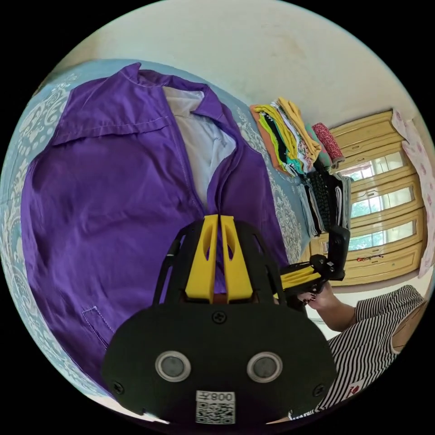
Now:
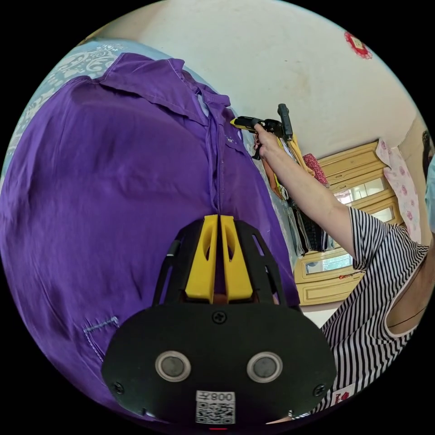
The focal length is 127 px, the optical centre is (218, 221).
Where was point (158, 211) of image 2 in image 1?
[110, 240]
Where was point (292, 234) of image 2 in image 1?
[303, 213]
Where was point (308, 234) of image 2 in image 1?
[322, 213]
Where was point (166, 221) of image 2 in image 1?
[117, 246]
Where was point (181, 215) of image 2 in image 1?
[128, 238]
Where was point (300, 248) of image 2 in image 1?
[313, 229]
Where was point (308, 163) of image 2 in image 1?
[319, 133]
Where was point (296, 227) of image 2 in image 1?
[308, 206]
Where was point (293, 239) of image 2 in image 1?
[305, 219]
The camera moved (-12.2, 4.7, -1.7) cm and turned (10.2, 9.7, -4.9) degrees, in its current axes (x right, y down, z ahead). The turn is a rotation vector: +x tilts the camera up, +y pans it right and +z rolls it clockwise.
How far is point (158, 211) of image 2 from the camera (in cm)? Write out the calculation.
Same point in image 1: (110, 240)
Lens distortion: too large to triangulate
Depth by eye ~ 12.9 cm
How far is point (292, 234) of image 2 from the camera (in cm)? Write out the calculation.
Same point in image 1: (303, 213)
Lens distortion: too large to triangulate
Depth by eye ~ 100.9 cm
